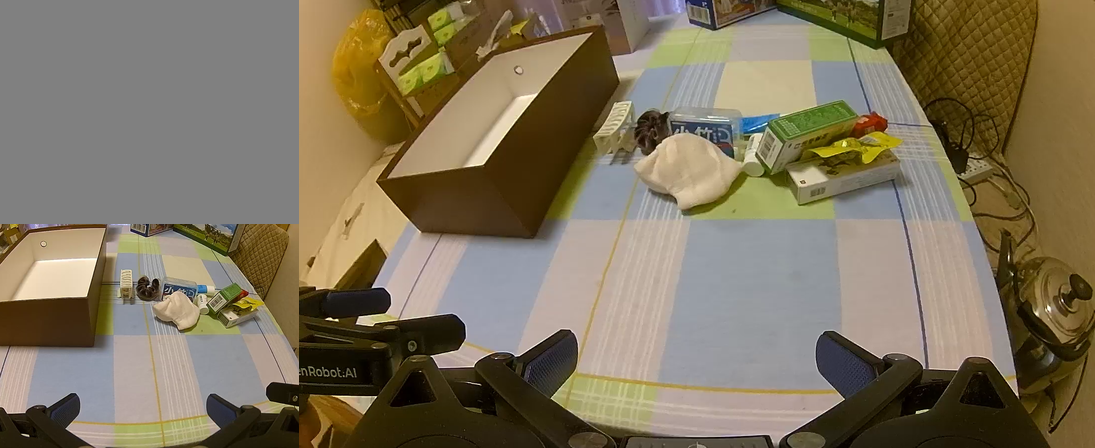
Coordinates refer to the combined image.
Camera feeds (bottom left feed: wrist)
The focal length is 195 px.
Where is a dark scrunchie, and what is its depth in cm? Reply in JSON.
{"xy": [147, 289], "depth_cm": 43.4}
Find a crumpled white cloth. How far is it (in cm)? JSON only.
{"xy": [177, 309], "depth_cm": 37.9}
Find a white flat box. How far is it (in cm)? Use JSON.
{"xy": [237, 317], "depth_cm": 41.4}
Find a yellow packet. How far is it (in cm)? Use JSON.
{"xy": [248, 304], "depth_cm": 40.9}
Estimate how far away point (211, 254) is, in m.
0.656
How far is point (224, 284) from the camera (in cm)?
54.0
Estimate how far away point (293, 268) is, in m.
0.759
